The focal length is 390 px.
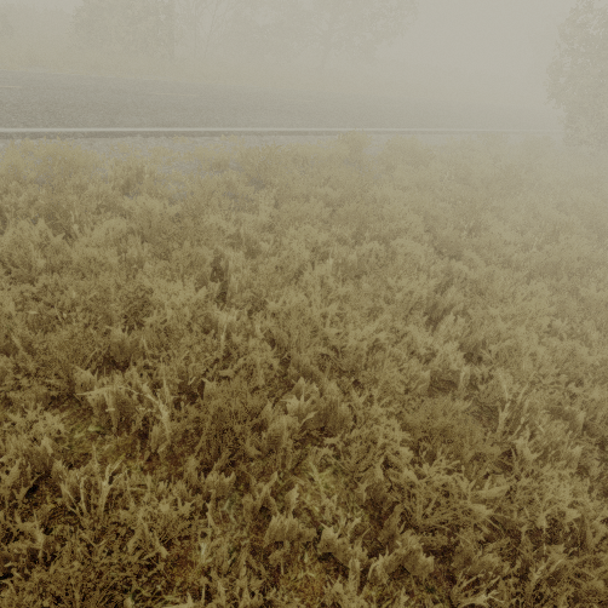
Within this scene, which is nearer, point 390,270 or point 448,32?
point 390,270

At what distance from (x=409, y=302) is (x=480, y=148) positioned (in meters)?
9.63

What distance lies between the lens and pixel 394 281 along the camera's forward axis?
182 inches

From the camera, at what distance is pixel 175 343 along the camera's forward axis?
3368 mm

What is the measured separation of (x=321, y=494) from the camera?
284 cm

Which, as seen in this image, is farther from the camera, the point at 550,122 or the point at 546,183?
the point at 550,122

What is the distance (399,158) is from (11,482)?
9793 millimetres

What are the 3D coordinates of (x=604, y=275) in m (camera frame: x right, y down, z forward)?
(4.35, -0.45, 5.98)

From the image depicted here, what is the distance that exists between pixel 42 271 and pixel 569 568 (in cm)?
488

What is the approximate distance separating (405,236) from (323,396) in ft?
11.2

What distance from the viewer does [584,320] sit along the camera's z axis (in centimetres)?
495

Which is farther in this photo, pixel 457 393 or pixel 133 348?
pixel 457 393

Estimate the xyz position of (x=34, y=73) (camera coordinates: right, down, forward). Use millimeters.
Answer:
(-8696, -7444, 11281)

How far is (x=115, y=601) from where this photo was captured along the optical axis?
209 centimetres

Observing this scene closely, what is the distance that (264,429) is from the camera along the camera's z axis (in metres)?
3.05

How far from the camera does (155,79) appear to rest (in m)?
14.4

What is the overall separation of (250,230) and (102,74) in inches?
506

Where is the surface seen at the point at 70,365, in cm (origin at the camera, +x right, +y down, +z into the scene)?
(-176, 45, 283)

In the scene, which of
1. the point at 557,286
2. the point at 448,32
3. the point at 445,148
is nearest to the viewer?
the point at 557,286

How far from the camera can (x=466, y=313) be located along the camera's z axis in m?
4.99

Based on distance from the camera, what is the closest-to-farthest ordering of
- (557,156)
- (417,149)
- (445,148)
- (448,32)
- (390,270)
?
(390,270)
(417,149)
(445,148)
(557,156)
(448,32)

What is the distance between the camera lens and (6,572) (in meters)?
2.15
